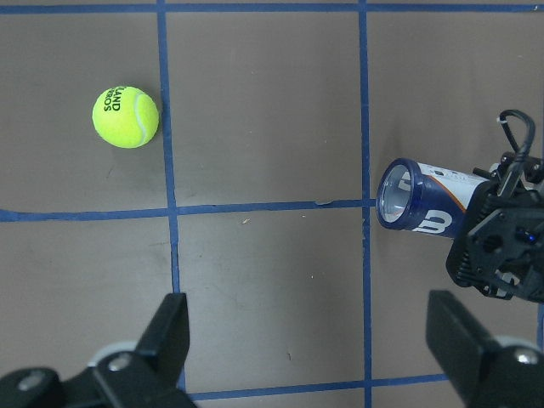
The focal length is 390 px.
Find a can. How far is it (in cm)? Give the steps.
Pixel: (422, 197)
Opposite edges: (421, 231), (436, 166)
Size in the image = sqrt((436 - 421)**2 + (231 - 166)**2) = 67 px
Actual size ~ 6.8 cm
Depth = focal length * actual size / size in the image = 390 * 6.8 / 67 = 39.6 cm
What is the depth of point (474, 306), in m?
0.518
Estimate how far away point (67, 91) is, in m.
0.456
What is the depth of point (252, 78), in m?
0.473
